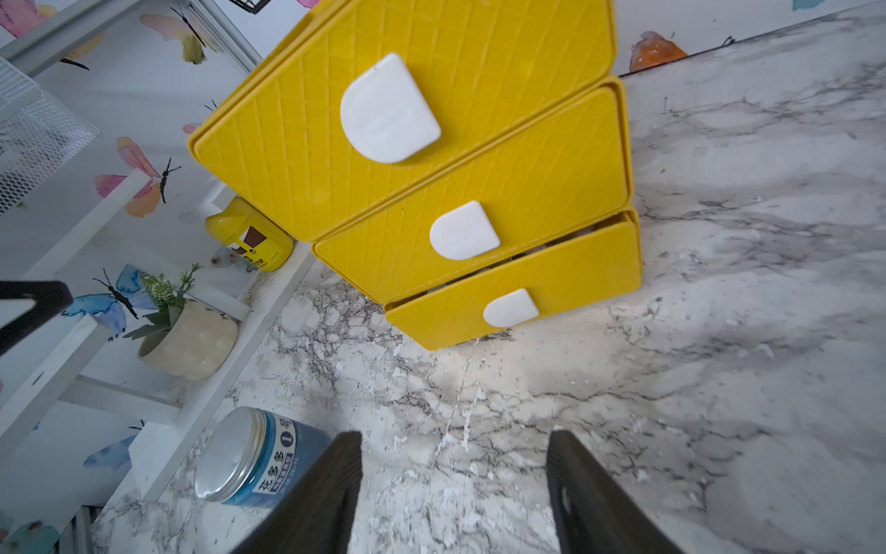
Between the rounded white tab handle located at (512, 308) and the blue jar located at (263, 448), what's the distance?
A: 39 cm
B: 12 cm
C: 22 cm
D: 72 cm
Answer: C
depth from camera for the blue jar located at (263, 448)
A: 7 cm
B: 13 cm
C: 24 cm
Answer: C
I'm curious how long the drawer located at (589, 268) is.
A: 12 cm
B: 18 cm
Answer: B
